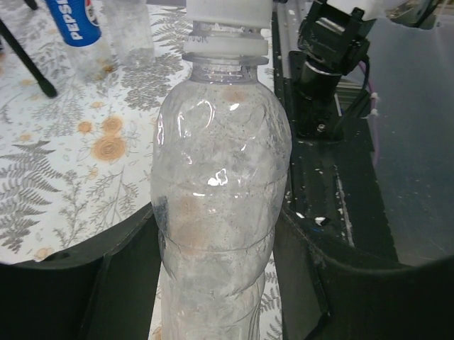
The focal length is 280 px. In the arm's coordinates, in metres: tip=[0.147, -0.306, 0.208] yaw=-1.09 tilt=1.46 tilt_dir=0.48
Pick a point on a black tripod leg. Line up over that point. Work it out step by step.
Black tripod leg: pixel (25, 59)
Where the gripper would land: (218, 206)
Error right in the image ~ -0.273 m
Error up in the image ~ 0.276 m
Image right, in the arm's axes = (cos(yaw), sin(yaw)) = (cos(-1.09), sin(-1.09)) = (0.462, -0.887)
Image up, in the arm's axes = (-sin(yaw), cos(yaw)) = (0.887, 0.462)
Move = error right * image right + error up * image up = -0.273 * (0.462, -0.887) + 0.276 * (0.887, 0.462) = (0.119, 0.370) m
Target = tip + move = (0.147, -0.306) + (0.119, 0.370) = (0.266, 0.064) m
Distance to move = sqrt(0.119**2 + 0.370**2) = 0.389 m
Already lined up (within 0.02 m)? 0.389 >= 0.02, so no
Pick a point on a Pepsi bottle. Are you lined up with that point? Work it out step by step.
Pepsi bottle: pixel (74, 21)
Where the gripper would land: (218, 206)
Error right in the image ~ -0.194 m
Error up in the image ~ 0.301 m
Image right, in the arm's axes = (cos(yaw), sin(yaw)) = (cos(-1.09), sin(-1.09)) = (0.462, -0.887)
Image up, in the arm's axes = (-sin(yaw), cos(yaw)) = (0.887, 0.462)
Move = error right * image right + error up * image up = -0.194 * (0.462, -0.887) + 0.301 * (0.887, 0.462) = (0.177, 0.311) m
Target = tip + move = (0.147, -0.306) + (0.177, 0.311) = (0.324, 0.005) m
Distance to move = sqrt(0.177**2 + 0.311**2) = 0.358 m
Lined up (within 0.02 m)? 0.358 >= 0.02, so no
